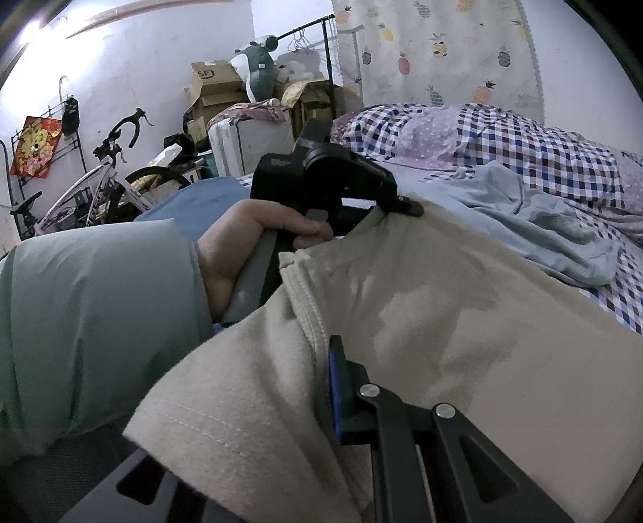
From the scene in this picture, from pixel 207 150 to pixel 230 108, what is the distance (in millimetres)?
388

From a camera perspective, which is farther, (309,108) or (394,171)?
(309,108)

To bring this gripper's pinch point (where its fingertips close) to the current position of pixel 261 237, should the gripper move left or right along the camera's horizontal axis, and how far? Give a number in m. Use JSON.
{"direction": "left", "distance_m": 0.042}

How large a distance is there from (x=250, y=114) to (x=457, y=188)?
1.12m

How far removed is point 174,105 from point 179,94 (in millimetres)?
101

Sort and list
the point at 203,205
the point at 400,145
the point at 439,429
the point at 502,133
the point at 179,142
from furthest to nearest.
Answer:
the point at 179,142 → the point at 400,145 → the point at 502,133 → the point at 203,205 → the point at 439,429

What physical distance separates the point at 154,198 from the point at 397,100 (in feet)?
5.09

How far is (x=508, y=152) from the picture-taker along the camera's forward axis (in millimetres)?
534

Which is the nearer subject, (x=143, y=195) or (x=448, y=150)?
(x=448, y=150)

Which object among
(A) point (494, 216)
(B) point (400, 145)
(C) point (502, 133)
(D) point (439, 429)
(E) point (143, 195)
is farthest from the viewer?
(E) point (143, 195)

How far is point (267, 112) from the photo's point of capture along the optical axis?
3.563 feet

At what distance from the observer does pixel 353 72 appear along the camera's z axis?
116.5 cm

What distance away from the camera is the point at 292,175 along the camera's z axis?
0.575 feet

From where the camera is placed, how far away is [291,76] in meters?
1.27

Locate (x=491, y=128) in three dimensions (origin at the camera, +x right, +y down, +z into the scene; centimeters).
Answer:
(58.3, -50.1, 55.7)

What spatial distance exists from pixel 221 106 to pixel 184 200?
1277 mm

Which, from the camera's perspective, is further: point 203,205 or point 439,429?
point 203,205

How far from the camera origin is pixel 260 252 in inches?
6.65

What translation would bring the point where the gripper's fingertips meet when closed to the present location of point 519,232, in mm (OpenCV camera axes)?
(296, -104, 140)

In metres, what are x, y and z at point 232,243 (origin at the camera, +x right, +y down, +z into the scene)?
(-0.057, -0.024, 0.158)

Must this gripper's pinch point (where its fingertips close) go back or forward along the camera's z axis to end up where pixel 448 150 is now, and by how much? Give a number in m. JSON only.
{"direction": "forward", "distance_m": 0.524}

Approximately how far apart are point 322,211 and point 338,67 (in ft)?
5.48

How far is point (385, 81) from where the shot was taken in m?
1.08

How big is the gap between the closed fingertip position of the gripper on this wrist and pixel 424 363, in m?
0.07

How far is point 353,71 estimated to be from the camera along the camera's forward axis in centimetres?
116.3

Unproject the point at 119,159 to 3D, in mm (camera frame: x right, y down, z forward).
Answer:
(-1286, -771, 1082)

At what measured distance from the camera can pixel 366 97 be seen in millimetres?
1229
